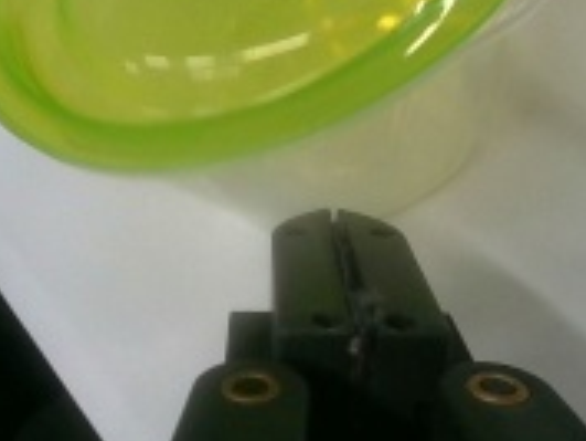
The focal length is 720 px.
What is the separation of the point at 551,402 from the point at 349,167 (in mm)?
79

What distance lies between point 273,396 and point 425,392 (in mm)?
18

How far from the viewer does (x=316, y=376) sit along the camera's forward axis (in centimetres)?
7.8

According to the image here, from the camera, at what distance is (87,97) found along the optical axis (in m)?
0.140

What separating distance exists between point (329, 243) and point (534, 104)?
7.3cm

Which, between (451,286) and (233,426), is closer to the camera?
(233,426)

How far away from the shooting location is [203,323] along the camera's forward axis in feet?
0.516

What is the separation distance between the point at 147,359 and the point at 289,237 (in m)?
0.072

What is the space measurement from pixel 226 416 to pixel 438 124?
9.5 cm

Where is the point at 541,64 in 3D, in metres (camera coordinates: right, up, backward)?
(0.052, 0.032, -0.154)

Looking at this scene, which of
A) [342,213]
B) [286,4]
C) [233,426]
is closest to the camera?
[233,426]

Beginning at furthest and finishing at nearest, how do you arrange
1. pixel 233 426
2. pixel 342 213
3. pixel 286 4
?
1. pixel 286 4
2. pixel 342 213
3. pixel 233 426

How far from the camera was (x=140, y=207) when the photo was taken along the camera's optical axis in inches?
6.98

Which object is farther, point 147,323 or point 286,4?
point 147,323

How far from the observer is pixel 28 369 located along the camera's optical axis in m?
0.264

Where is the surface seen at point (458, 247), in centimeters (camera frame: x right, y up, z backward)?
(3.2, -0.5, -14.4)

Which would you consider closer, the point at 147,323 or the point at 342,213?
the point at 342,213

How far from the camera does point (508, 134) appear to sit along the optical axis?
0.150 metres

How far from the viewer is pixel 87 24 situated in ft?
0.483

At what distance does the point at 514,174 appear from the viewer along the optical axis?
0.478ft

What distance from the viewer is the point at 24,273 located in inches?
7.15

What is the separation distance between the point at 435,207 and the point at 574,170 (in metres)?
0.027

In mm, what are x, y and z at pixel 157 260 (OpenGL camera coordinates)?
(-32, -9, -169)
